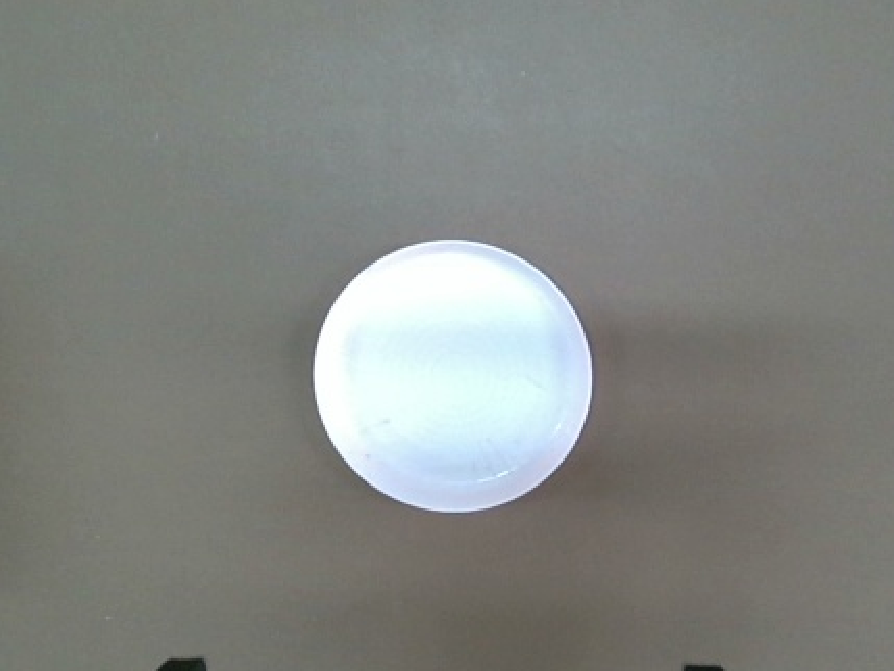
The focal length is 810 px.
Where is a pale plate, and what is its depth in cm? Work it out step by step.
Pixel: (453, 374)
Opposite edges: (313, 376), (592, 376)
Span in pixels = 592 − 313 = 279 px
Physical span ≈ 18.5 cm
Depth = focal length × physical span / span in pixels = 810 × 18.5 / 279 = 53.7 cm
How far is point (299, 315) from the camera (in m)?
0.544
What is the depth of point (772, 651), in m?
0.591
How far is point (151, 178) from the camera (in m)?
0.525
